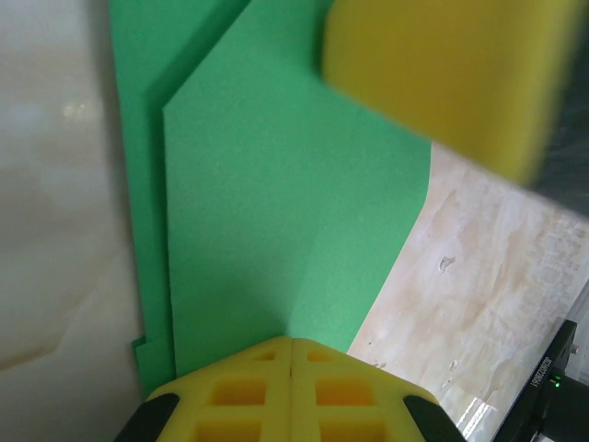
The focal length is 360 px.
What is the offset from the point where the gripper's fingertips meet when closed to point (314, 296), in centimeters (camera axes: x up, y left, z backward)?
(1.5, -0.6, -0.3)

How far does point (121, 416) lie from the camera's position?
6.8 cm

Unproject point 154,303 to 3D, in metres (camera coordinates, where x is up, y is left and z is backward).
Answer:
(-0.015, 0.025, -0.067)

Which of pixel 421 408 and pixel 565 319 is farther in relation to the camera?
pixel 565 319

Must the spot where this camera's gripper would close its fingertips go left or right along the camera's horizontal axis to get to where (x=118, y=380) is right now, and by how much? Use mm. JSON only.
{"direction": "left", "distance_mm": 32}

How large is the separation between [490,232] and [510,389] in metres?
0.199

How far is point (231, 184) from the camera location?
0.071m

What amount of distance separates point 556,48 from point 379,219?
74 millimetres

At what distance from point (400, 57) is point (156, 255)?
51mm

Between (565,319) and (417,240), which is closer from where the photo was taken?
(417,240)

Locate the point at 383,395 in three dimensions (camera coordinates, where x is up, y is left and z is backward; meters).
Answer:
(-0.030, -0.017, -0.063)

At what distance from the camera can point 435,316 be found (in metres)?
0.155

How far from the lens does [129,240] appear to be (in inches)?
2.40

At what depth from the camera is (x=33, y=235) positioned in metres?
0.052

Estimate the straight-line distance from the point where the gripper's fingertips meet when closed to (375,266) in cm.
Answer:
3.9

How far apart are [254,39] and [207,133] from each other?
0.019 metres

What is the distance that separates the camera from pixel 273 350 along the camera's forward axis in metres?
0.082

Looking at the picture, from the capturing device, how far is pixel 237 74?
0.066m

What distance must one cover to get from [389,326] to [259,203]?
7.9 centimetres

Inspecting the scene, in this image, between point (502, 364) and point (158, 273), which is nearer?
point (158, 273)

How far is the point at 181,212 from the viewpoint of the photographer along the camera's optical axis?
0.066 m

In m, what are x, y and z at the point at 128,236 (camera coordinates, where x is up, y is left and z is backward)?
(-0.002, 0.027, -0.061)

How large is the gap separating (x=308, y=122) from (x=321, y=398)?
0.058 metres

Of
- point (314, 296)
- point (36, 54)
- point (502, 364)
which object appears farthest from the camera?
point (502, 364)

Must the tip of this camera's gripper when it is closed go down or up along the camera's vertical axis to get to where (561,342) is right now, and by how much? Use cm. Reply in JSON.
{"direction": "down", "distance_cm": 8.8}

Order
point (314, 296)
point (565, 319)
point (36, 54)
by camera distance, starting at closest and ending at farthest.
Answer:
point (36, 54) → point (314, 296) → point (565, 319)

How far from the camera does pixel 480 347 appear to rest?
0.688 feet
